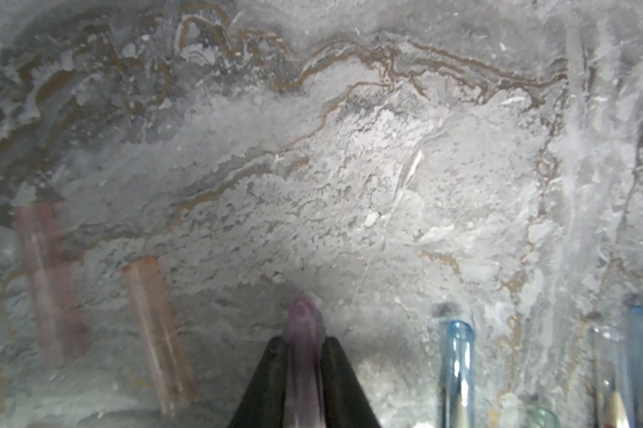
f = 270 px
Measured along the approach axis, the fingertips are short of the blurred purple cap at pixel <302, 321> by 0.5 cm.
The lateral and vertical move bringing the gripper in line with the blurred purple cap at pixel <302, 321> is 0.1 cm left and 1.0 cm up.
